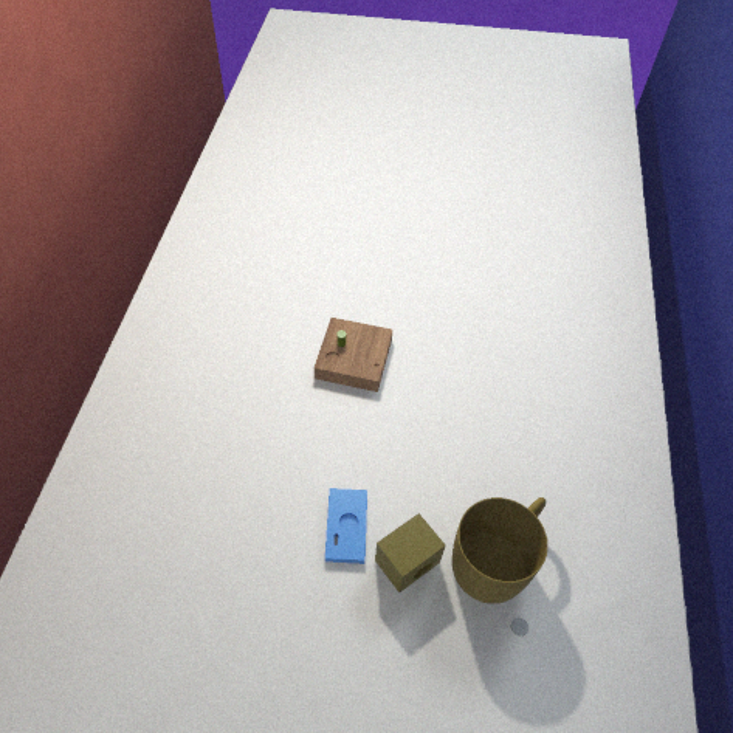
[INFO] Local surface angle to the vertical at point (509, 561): 90 degrees
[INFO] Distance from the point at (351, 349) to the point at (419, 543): 31.0 centimetres
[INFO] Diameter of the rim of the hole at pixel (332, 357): 2.1 centimetres
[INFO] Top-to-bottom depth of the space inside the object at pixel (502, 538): 8.8 centimetres
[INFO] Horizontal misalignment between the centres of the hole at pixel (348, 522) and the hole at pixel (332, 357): 24.1 centimetres
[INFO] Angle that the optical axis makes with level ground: 54 degrees
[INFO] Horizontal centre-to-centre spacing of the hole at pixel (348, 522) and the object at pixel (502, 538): 17.5 centimetres
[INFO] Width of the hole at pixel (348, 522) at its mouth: 2.4 centimetres
